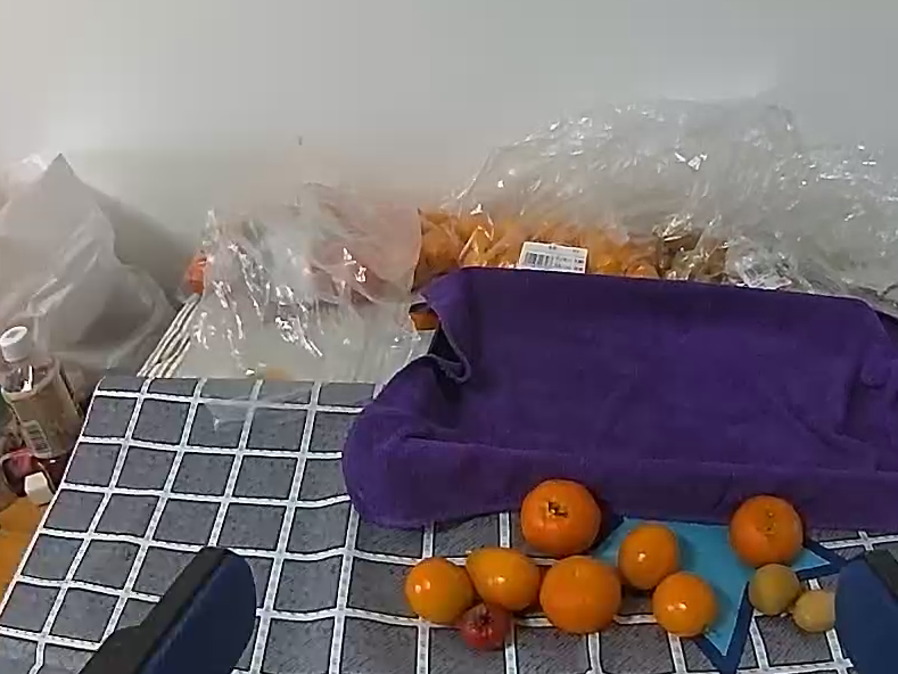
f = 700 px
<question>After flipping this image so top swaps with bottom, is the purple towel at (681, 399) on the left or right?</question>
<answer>right</answer>
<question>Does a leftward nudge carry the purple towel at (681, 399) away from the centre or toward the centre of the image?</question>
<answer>toward the centre</answer>
